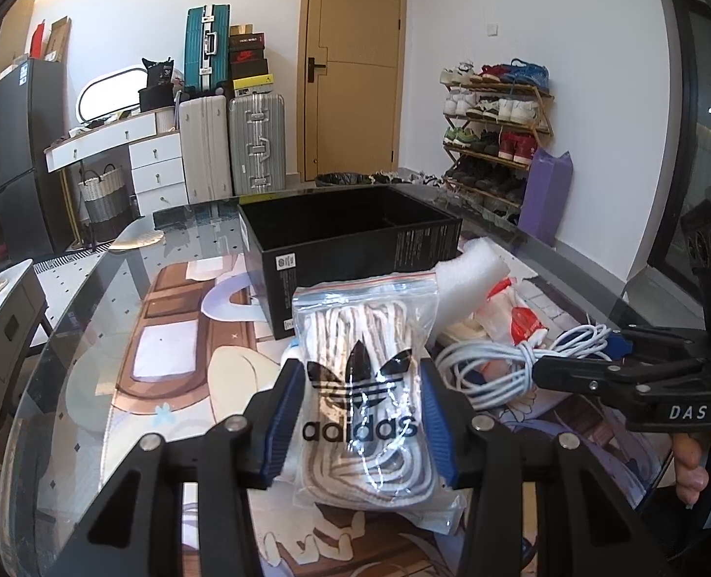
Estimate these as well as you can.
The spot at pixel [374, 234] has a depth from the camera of 0.218m.
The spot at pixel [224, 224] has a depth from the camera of 0.440m.
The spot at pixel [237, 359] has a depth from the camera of 0.205m.
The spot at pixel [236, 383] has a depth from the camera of 0.186m.
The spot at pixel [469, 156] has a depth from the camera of 1.773m.
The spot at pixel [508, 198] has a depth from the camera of 1.434m.
